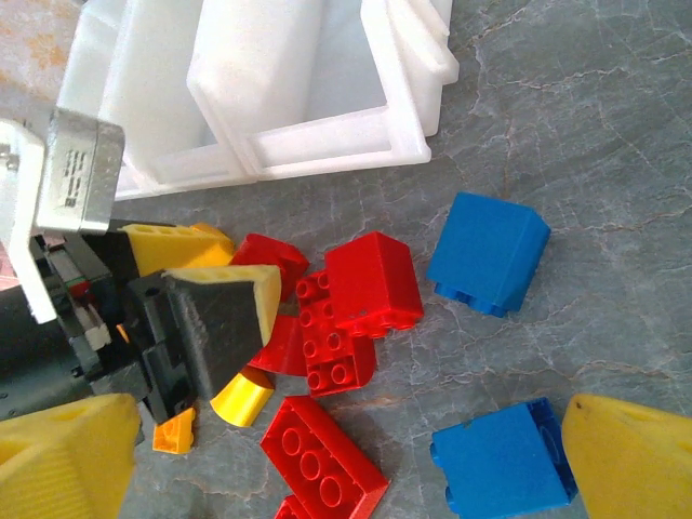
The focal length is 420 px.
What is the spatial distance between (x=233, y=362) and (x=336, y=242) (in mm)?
93

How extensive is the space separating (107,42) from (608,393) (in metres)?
0.49

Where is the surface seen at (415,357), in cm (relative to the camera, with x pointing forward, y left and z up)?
(20.5, -3.2, -4.9)

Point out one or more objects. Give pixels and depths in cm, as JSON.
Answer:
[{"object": "blue bricks", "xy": [487, 254], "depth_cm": 16.2}]

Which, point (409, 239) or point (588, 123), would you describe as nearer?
point (588, 123)

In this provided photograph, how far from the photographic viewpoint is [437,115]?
222 mm

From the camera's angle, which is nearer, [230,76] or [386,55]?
[386,55]

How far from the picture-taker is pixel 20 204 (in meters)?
0.14

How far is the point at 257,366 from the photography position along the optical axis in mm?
239

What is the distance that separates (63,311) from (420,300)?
0.15 metres

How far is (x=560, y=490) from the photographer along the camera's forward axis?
13.2cm

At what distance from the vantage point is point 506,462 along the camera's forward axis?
142mm

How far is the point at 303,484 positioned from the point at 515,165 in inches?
7.19

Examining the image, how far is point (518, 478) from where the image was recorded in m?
0.14

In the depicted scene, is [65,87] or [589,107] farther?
[65,87]

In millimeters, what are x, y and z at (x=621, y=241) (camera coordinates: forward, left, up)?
(163, -105, 6)

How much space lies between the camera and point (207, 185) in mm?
294

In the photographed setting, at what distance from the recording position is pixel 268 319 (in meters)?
0.21
